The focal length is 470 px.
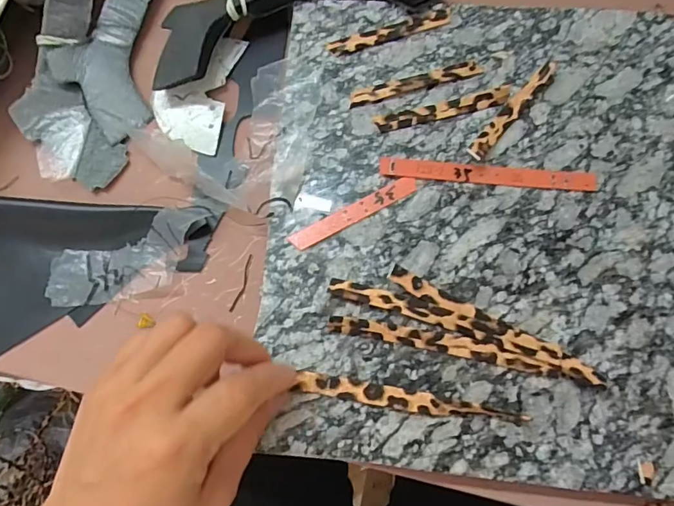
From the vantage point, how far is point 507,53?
31.5 centimetres

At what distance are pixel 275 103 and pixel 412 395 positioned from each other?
7.93 inches

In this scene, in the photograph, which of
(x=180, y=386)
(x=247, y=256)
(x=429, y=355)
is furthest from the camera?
(x=247, y=256)

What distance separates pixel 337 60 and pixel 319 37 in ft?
0.074

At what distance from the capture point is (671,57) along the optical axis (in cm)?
31.2

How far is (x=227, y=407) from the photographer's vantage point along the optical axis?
0.645 feet

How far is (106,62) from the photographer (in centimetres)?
32.8

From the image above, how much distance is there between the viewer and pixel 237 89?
12.94 inches

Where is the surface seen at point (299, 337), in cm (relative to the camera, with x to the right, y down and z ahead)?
(-2.2, 4.9, 27.1)

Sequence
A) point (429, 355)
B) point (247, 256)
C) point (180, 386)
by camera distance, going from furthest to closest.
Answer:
point (247, 256), point (429, 355), point (180, 386)

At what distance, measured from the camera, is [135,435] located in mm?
183

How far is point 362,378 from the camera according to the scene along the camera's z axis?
264 millimetres

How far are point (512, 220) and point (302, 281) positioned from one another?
5.22 inches

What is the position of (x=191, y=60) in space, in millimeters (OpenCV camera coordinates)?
(-95, -126, 308)

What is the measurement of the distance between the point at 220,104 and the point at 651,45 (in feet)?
0.961

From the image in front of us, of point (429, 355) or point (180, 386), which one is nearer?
point (180, 386)

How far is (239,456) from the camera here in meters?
0.220

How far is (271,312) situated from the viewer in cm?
27.5

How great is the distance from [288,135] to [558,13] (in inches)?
8.05

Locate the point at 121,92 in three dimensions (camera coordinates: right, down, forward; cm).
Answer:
(-14.9, -11.1, 32.6)

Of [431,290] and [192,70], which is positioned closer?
[431,290]

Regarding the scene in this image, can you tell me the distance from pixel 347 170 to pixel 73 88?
0.198 m
